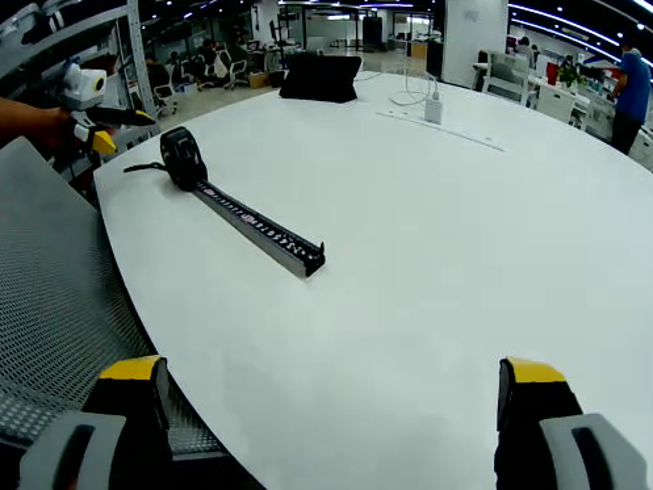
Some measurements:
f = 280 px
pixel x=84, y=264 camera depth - 9.3in
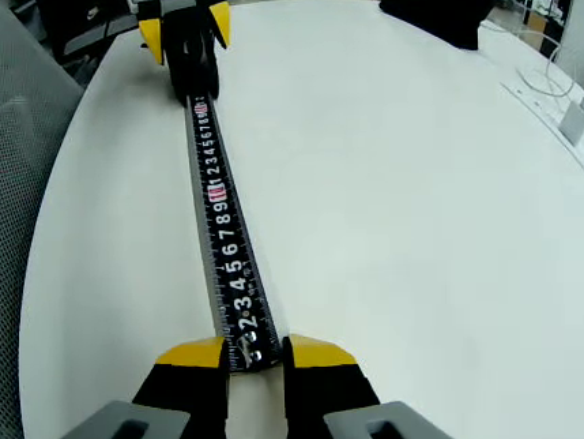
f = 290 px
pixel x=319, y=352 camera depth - 3.8in
